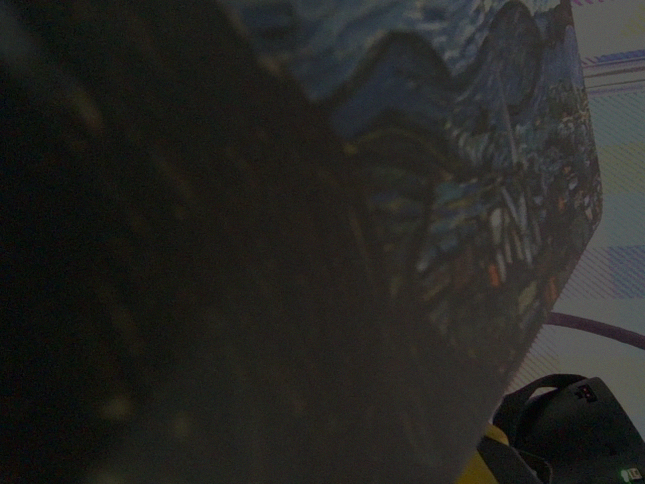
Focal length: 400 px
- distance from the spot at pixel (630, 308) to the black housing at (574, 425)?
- About 22.2 in.
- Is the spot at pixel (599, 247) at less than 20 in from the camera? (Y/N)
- N.
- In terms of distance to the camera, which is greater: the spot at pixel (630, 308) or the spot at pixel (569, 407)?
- The spot at pixel (630, 308).
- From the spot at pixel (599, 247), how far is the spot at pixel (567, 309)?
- About 4.6 in.
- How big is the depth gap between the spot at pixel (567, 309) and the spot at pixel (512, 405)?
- About 16.9 in.
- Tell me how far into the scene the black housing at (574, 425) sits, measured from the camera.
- About 8.1 in.
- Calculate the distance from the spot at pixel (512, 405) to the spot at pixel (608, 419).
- About 1.7 in.
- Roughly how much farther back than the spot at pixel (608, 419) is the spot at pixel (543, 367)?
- About 17.7 in.
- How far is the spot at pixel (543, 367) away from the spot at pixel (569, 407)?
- About 20.2 in.
